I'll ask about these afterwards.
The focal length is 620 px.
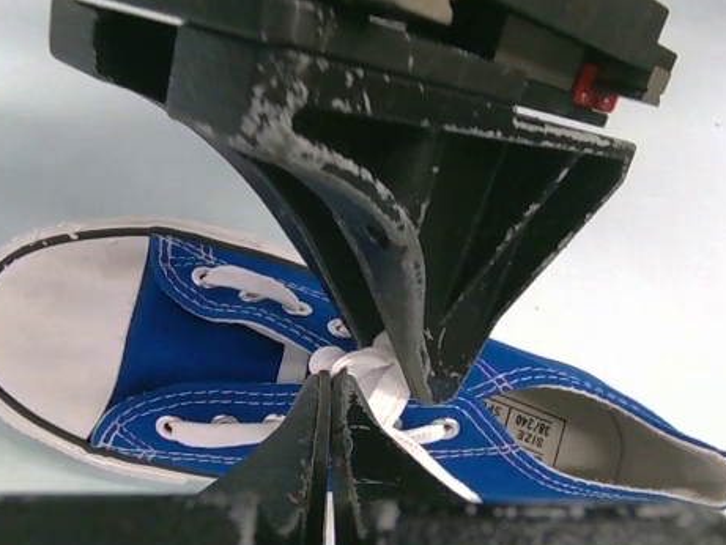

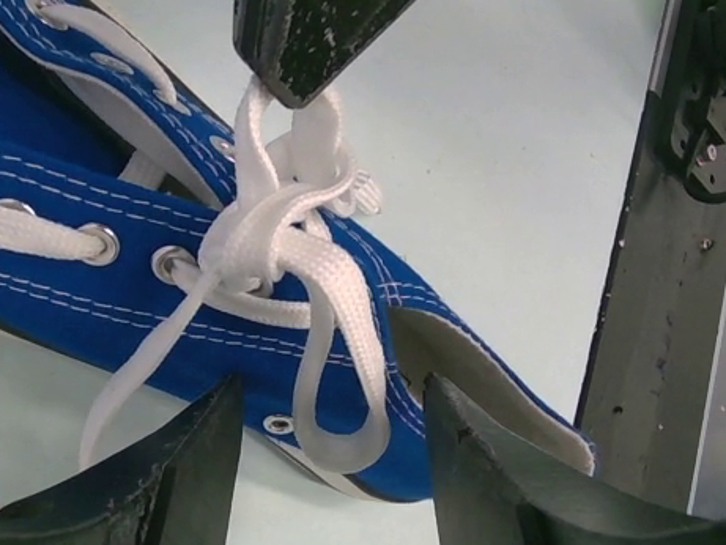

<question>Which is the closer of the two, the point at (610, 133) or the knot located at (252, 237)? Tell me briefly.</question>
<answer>The knot located at (252, 237) is nearer.</answer>
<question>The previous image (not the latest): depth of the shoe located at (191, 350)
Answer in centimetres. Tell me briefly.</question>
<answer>19.1 centimetres.</answer>
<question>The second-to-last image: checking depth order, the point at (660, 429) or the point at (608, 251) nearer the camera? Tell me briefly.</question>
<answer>Looks like the point at (660, 429).</answer>
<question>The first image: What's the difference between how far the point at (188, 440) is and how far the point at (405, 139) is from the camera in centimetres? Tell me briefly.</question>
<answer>The point at (188, 440) sits 8.5 centimetres further back.</answer>
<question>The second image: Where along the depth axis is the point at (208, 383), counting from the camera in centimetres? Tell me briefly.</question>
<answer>Approximately 14.9 centimetres.</answer>
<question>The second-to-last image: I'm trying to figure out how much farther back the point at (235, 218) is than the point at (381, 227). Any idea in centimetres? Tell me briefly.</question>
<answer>Roughly 14.7 centimetres.</answer>
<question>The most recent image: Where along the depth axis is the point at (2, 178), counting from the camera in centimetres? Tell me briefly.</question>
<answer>It's about 11.7 centimetres away.</answer>
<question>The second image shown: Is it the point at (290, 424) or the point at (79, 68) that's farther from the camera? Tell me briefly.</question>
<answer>I think the point at (290, 424).</answer>
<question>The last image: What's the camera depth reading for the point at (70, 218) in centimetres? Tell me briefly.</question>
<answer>12.2 centimetres from the camera.</answer>
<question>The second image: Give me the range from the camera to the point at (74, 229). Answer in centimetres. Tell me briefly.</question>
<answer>It's roughly 12.3 centimetres from the lens.</answer>
